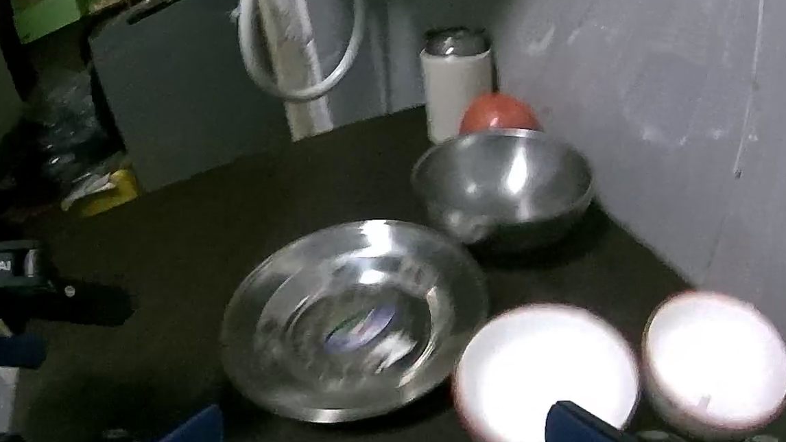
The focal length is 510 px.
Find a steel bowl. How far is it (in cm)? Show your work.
Location: (348, 324)
Opposite edges: (221, 341), (486, 301)
Size in the image = √((486 - 221)² + (341 - 301)²) = 268 px
Physical size ≈ 16.0 cm
Depth = focal length · physical size / size in the image = 510 · 16.0 / 268 = 30.4 cm
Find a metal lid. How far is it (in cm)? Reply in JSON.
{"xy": [439, 42], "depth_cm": 43.1}
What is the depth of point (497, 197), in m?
0.37
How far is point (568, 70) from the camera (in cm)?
35.5
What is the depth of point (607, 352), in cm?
23.3
